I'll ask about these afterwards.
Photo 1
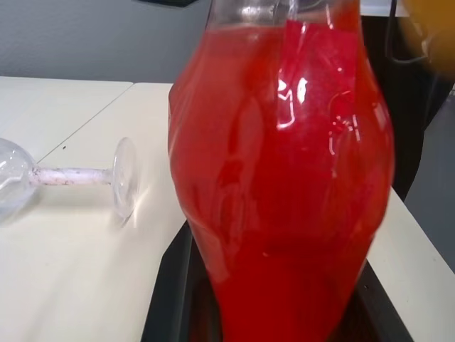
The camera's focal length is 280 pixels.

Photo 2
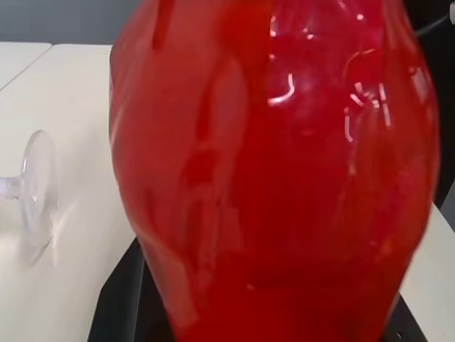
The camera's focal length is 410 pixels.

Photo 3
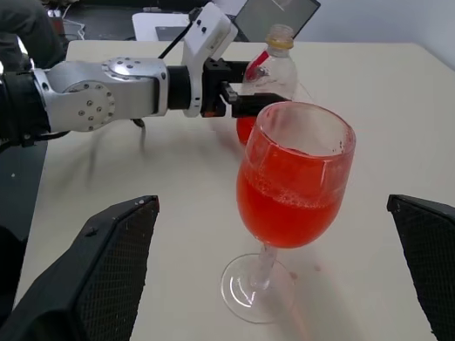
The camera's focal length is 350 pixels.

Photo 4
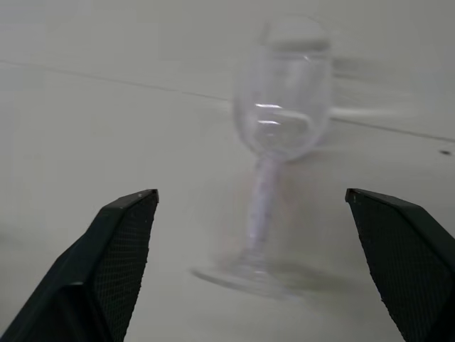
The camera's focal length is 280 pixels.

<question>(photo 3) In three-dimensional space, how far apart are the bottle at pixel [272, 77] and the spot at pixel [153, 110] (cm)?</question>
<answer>13.8</answer>
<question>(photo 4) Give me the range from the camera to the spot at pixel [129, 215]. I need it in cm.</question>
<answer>7.5</answer>
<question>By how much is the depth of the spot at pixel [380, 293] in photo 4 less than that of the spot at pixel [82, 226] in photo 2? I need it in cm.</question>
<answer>17.3</answer>
